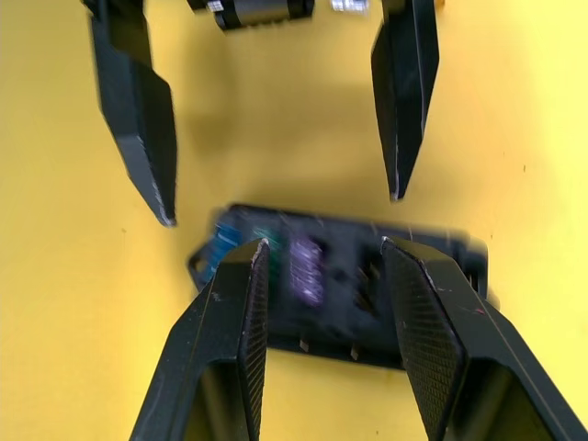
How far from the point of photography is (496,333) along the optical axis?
0.061 metres

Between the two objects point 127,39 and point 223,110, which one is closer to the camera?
point 127,39

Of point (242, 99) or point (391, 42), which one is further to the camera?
point (242, 99)

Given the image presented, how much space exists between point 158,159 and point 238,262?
5.4 cm

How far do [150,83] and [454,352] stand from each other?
11.3 centimetres

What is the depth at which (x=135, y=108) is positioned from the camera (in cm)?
10.7

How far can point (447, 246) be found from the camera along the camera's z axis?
0.119 meters

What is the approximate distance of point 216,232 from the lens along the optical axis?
126 mm

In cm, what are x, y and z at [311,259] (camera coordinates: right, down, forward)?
(0.6, 1.4, 11.9)

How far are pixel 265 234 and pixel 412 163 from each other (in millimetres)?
53

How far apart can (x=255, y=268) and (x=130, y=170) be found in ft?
0.196

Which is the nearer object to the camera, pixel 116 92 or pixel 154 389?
pixel 154 389

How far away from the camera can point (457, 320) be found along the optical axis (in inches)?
2.44

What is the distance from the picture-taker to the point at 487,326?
62 mm

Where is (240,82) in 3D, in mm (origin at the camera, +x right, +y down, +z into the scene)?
(-23, -58, 154)

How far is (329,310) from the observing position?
0.116m

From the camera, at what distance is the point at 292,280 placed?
11.8cm
